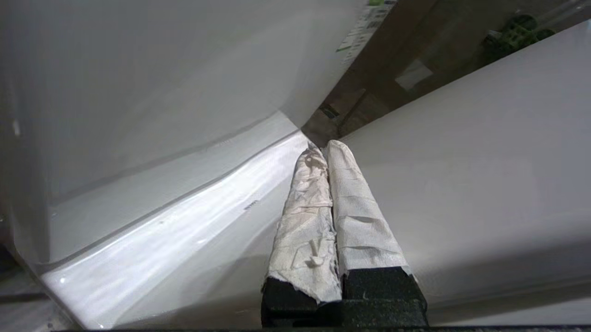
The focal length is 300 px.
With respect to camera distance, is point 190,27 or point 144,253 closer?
point 190,27

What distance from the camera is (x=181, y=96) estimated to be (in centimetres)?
18.3

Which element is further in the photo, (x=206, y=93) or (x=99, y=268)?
(x=99, y=268)

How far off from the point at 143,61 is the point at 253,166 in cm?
25.6

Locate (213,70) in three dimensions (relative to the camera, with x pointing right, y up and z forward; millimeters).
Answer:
(-51, 62, 187)

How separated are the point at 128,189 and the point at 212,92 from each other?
0.098 meters

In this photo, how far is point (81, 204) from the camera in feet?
0.650

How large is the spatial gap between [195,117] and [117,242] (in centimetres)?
16.1

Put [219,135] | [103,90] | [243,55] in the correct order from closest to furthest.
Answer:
[103,90] < [243,55] < [219,135]

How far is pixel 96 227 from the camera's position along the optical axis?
0.780 feet

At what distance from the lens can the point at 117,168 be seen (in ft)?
0.640

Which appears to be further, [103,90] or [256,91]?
[256,91]

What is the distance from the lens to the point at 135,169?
21.0 cm

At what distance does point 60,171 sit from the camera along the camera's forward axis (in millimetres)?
167

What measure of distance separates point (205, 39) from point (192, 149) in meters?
0.106

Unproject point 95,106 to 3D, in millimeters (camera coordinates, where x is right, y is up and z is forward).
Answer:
(-96, 31, 144)

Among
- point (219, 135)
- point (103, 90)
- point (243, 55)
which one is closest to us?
point (103, 90)

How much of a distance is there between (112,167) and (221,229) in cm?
15.8

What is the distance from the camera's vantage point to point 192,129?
0.727 feet

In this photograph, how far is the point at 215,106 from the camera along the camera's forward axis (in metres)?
0.221

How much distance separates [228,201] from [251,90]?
150 millimetres

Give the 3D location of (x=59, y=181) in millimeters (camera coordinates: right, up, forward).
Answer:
(-136, -7, 172)

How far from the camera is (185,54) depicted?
15.9cm
